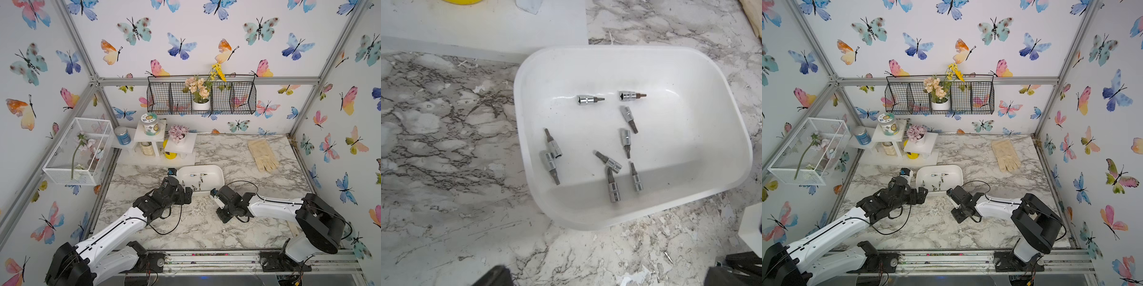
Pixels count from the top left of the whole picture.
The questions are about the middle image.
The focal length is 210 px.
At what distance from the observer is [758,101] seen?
1.051ft

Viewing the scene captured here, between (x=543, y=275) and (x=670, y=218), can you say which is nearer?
(x=543, y=275)

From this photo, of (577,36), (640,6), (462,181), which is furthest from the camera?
(640,6)

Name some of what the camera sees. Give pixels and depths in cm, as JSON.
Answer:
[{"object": "white storage box", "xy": [734, 124], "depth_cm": 22.0}]

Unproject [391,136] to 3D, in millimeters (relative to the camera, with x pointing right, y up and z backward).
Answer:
(-166, 5, -229)

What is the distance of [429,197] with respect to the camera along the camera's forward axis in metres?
0.214

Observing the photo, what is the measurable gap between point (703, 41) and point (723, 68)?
57mm

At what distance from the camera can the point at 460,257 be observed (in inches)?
7.88

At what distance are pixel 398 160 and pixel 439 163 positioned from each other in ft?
0.106

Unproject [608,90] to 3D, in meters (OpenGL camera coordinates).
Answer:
(0.050, 0.063, -0.271)

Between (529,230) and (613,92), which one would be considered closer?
(529,230)

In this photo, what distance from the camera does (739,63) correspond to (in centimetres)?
34.3

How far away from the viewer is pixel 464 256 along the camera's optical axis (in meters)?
0.201

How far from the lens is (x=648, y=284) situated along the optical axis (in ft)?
0.677

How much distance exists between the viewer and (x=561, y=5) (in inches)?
11.65

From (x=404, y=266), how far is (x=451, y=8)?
0.814ft

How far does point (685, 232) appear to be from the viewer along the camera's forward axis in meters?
0.230

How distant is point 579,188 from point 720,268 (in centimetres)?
16.3
